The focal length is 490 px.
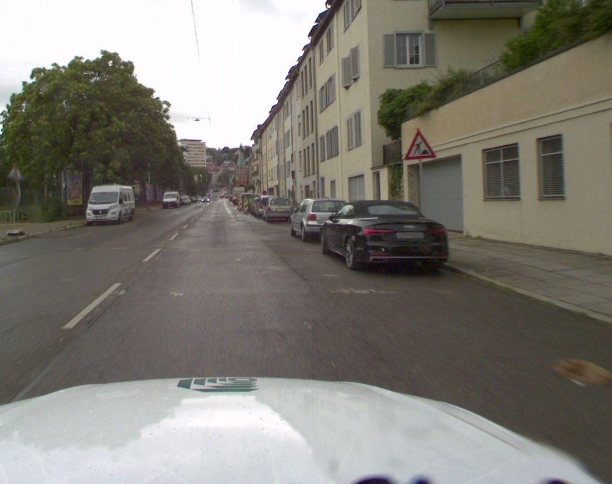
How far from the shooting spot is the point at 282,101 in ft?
190

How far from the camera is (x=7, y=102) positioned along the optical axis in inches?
1266

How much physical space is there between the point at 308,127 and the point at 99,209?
19483 mm

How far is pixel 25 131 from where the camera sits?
35.0 metres

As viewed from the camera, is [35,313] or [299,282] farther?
[299,282]

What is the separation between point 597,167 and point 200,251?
8892mm

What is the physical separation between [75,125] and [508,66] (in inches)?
1284

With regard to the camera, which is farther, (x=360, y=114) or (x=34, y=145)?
(x=34, y=145)

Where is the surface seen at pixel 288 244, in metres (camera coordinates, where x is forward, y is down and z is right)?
(14.98, 0.05, -0.67)

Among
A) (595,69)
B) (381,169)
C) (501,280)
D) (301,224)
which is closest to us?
(501,280)

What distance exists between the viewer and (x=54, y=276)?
356 inches

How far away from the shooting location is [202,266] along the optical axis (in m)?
10.3

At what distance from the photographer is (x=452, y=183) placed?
17617mm

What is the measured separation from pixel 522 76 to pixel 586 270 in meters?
5.60

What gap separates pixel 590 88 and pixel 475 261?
410 centimetres

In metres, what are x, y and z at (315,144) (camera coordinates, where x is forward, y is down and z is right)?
(37.09, -7.32, 0.42)

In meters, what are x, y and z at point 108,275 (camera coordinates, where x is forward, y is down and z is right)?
(8.96, 0.67, -3.84)

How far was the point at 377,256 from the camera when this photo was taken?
9.63 m

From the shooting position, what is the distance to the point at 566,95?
11411 millimetres

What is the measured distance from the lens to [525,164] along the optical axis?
12953mm

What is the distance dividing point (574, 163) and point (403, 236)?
14.4 ft

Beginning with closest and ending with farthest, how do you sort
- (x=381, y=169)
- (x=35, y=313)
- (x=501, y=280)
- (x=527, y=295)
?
(x=35, y=313), (x=527, y=295), (x=501, y=280), (x=381, y=169)

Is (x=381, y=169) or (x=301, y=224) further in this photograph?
(x=381, y=169)
